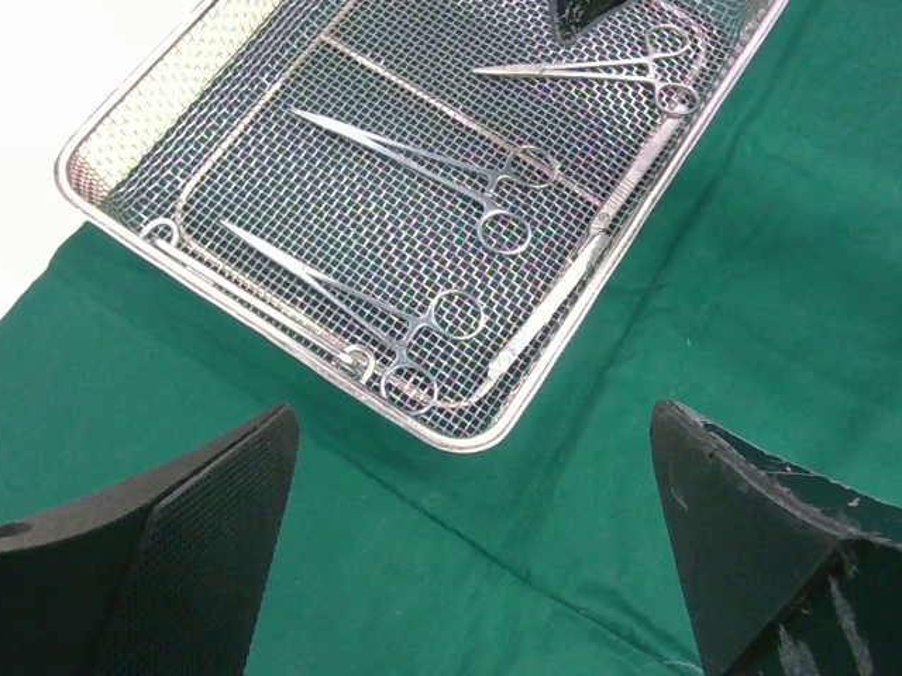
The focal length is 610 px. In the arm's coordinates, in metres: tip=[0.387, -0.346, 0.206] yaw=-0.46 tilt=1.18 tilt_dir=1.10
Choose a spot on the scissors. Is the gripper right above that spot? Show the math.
Scissors: pixel (403, 366)
Where the gripper would land: (468, 479)
Offset right in the image ~ -0.035 m
Offset up in the image ~ 0.059 m
Image right, in the arm's axes = (cos(yaw), sin(yaw)) = (cos(-0.46), sin(-0.46)) = (0.896, -0.444)
Image up, in the arm's axes = (-sin(yaw), cos(yaw)) = (0.444, 0.896)
Move = offset right * image right + offset up * image up = -0.035 * (0.896, -0.444) + 0.059 * (0.444, 0.896) = (-0.005, 0.068) m
Goal = tip + move = (0.387, -0.346) + (-0.005, 0.068) = (0.382, -0.278) m
Length of the move = sqrt((-0.005)**2 + 0.068**2) = 0.068 m
Lined up (within 0.02 m)? 0.068 >= 0.02, so no
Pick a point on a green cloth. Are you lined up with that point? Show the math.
Green cloth: pixel (830, 302)
Where the gripper would land: (468, 479)
Offset right in the image ~ 0.213 m
Offset up in the image ~ 0.102 m
Image right, in the arm's axes = (cos(yaw), sin(yaw)) = (cos(-0.46), sin(-0.46)) = (0.896, -0.444)
Image up, in the arm's axes = (-sin(yaw), cos(yaw)) = (0.444, 0.896)
Move = offset right * image right + offset up * image up = 0.213 * (0.896, -0.444) + 0.102 * (0.444, 0.896) = (0.236, -0.003) m
Goal = tip + move = (0.387, -0.346) + (0.236, -0.003) = (0.623, -0.349) m
Length of the move = sqrt(0.236**2 + (-0.003)**2) = 0.236 m
Lined up (within 0.02 m)? 0.236 >= 0.02, so no
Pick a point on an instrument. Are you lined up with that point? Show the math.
Instrument: pixel (672, 92)
Where the gripper would land: (468, 479)
Offset right in the image ~ 0.129 m
Offset up in the image ~ 0.239 m
Image right, in the arm's axes = (cos(yaw), sin(yaw)) = (cos(-0.46), sin(-0.46)) = (0.896, -0.444)
Image up, in the arm's axes = (-sin(yaw), cos(yaw)) = (0.444, 0.896)
Move = offset right * image right + offset up * image up = 0.129 * (0.896, -0.444) + 0.239 * (0.444, 0.896) = (0.222, 0.157) m
Goal = tip + move = (0.387, -0.346) + (0.222, 0.157) = (0.609, -0.189) m
Length of the move = sqrt(0.222**2 + 0.157**2) = 0.272 m
Lined up (within 0.02 m)? 0.272 >= 0.02, so no
